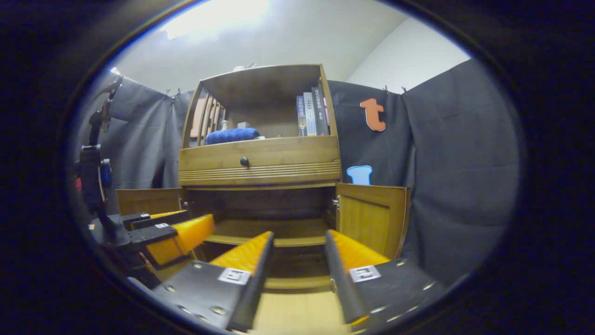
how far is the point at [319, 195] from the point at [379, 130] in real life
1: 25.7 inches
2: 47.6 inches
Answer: 1
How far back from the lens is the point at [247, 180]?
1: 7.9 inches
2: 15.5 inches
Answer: 2
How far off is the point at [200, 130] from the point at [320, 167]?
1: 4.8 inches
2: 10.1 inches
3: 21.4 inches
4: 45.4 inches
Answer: 3
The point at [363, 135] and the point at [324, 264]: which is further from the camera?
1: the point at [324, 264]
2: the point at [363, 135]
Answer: 2
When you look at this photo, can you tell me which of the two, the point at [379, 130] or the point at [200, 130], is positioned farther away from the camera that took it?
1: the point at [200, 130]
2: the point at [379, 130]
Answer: 2
